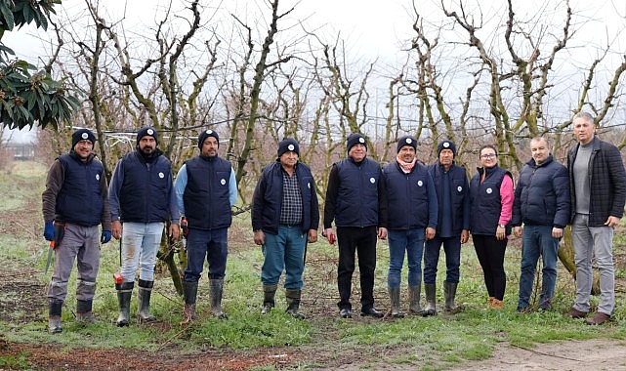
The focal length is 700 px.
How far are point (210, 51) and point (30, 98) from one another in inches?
179

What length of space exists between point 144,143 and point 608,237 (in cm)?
484

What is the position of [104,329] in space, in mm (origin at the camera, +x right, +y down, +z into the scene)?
(-2075, 1430, 6953)

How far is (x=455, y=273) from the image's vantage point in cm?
797

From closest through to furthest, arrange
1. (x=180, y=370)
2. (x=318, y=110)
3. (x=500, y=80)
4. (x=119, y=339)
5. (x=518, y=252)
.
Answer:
(x=180, y=370) → (x=119, y=339) → (x=500, y=80) → (x=518, y=252) → (x=318, y=110)

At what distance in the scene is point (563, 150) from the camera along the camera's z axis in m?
15.3

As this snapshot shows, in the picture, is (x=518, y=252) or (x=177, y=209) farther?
(x=518, y=252)

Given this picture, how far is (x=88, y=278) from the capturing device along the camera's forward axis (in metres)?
7.22

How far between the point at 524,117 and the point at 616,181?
2.90 meters

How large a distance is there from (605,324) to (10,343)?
5731mm

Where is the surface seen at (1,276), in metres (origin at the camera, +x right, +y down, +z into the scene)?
(-4.87, 1.43, 10.94)

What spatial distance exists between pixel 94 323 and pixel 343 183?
118 inches

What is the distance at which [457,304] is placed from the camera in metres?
8.59

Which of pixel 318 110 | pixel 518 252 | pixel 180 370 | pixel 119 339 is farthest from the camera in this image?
pixel 318 110

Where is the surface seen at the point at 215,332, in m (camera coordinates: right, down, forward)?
(-0.92, 1.39, 6.62)

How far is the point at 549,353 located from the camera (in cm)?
604

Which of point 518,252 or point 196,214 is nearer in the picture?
point 196,214

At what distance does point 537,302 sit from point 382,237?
1.95 m

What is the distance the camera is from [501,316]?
7.38m

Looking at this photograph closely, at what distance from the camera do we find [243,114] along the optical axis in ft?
33.3

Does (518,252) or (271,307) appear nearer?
(271,307)

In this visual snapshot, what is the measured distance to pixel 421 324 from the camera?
7.03 m

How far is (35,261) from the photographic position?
41.7 ft
